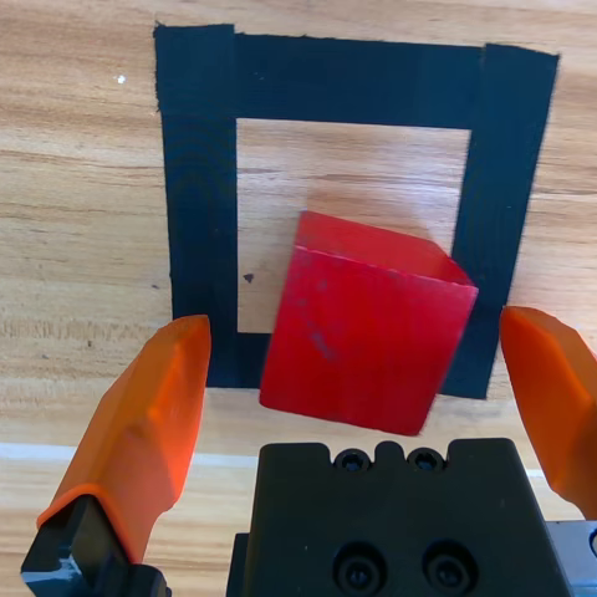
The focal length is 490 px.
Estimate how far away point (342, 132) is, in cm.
13.0
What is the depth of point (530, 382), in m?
0.123
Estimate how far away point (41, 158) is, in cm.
13.2
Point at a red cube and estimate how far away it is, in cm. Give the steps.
Location: (374, 305)
Endpoints: (280, 307), (455, 349)
Span in pixels = √((455 − 280)² + (349 − 307)²) = 180 px
Actual span ≈ 3.9 cm
Distance = focal length × actual span / span in pixels = 490 × 3.9 / 180 = 10.6 cm
